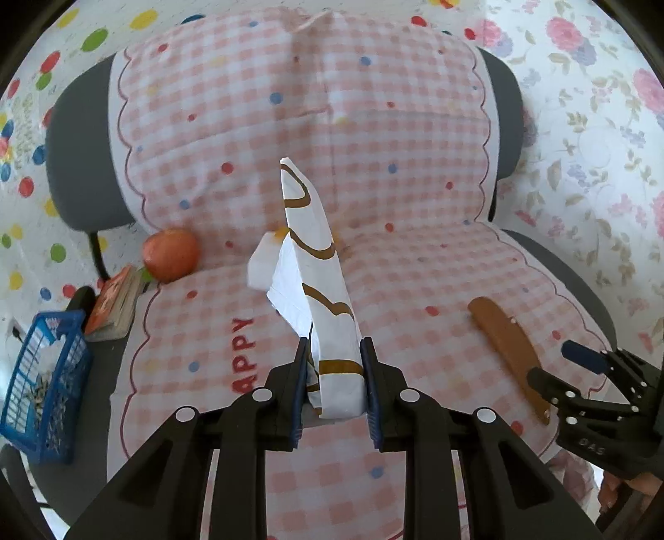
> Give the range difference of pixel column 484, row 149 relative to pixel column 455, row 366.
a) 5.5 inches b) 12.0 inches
a) 5.5 inches
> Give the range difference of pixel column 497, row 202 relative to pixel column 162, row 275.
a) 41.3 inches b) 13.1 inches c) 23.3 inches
b) 13.1 inches
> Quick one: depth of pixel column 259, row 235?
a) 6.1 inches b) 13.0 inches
b) 13.0 inches
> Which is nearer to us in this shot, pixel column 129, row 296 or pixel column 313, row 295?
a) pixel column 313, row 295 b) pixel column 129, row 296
a) pixel column 313, row 295
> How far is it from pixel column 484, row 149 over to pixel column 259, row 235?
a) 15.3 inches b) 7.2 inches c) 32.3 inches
a) 15.3 inches
